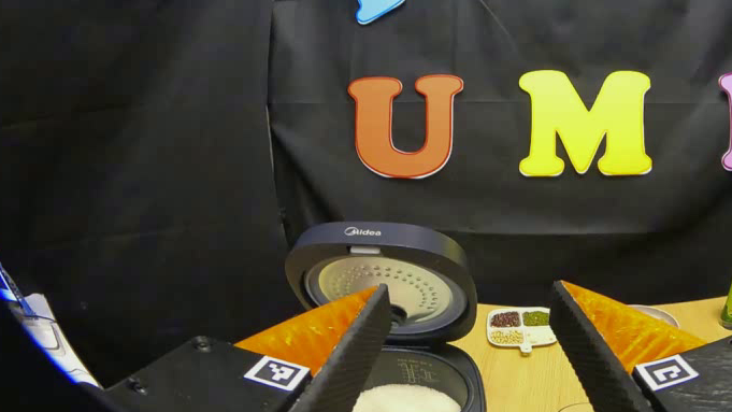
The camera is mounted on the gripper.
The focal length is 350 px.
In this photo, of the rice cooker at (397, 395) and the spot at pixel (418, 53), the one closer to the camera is the rice cooker at (397, 395).
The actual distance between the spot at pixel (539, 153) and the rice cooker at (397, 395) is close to 26.5 in.
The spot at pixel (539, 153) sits 28.9 in from the camera.
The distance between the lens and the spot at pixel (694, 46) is 17.6 in.
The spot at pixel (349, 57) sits 35.6 in from the camera.
